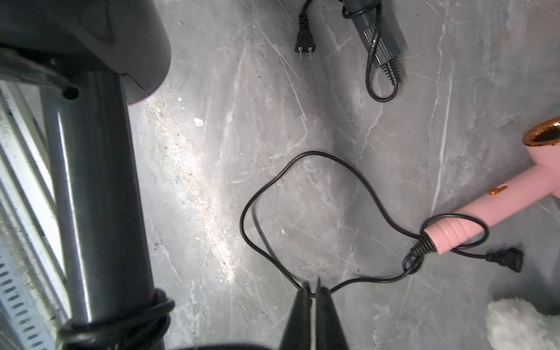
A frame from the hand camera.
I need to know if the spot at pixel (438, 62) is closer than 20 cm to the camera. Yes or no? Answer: No.
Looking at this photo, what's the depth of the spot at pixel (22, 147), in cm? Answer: 37.1
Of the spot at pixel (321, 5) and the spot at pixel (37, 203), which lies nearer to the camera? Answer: spot at pixel (321, 5)
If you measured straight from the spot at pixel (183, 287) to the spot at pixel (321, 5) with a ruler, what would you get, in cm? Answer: 40.0
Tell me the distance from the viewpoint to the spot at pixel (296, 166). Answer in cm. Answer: 34.3
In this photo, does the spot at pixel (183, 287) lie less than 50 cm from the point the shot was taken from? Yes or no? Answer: Yes.
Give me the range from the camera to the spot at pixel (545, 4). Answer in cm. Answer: 28.9
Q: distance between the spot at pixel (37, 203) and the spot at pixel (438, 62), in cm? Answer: 56.3
